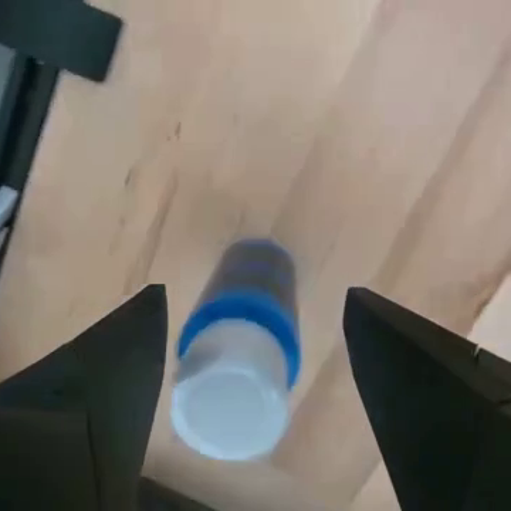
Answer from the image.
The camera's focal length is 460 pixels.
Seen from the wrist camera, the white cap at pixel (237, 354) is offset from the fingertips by 0.3 inches to the left.
